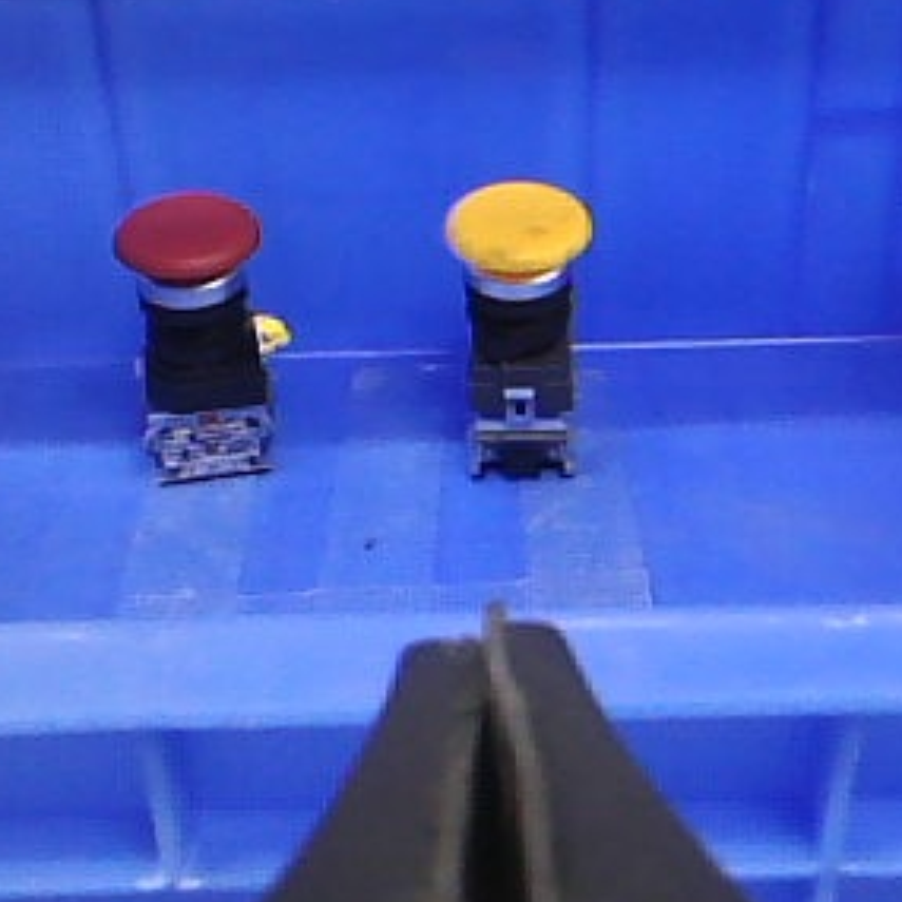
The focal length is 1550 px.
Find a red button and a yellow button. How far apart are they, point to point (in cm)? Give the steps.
Red button: pixel (191, 242), depth ≈ 39.7 cm
Yellow button: pixel (517, 229), depth ≈ 39.4 cm
Difference in the image plane ≈ 8.4 cm
Depth difference = 39.7 - 39.4 = 0.3 cm
Total distance = sqrt(difference in the image plane^2 + depth difference^2) = sqrt(8.4^2 + 0.3^2) = 8.4 cm
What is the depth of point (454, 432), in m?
0.442
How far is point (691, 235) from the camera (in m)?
0.454
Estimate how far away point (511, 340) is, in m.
0.402
